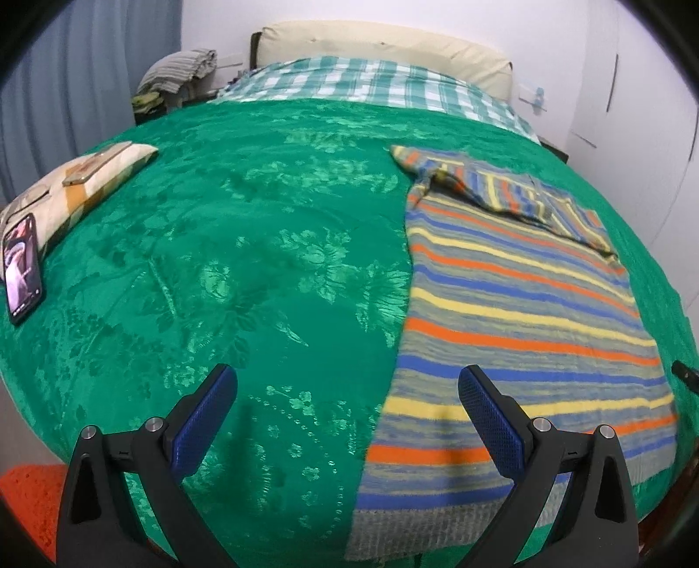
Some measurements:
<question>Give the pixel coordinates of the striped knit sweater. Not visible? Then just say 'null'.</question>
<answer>(516, 306)</answer>
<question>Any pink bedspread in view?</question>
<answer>no</answer>
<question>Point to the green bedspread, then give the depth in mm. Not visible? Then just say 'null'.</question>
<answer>(262, 262), 214 millimetres</answer>
